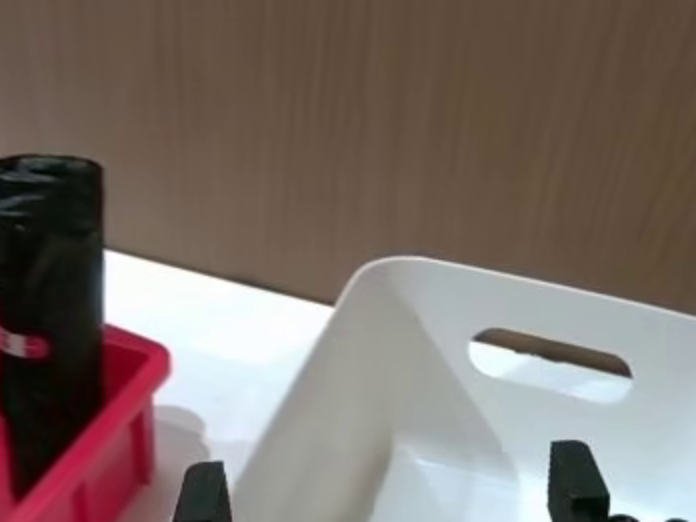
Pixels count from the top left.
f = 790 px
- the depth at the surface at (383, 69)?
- about 447 millimetres
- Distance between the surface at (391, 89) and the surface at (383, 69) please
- about 12 millimetres
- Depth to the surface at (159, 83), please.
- about 498 millimetres
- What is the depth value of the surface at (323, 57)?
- about 455 millimetres
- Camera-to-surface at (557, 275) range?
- about 478 millimetres
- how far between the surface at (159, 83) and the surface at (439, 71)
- about 181 millimetres
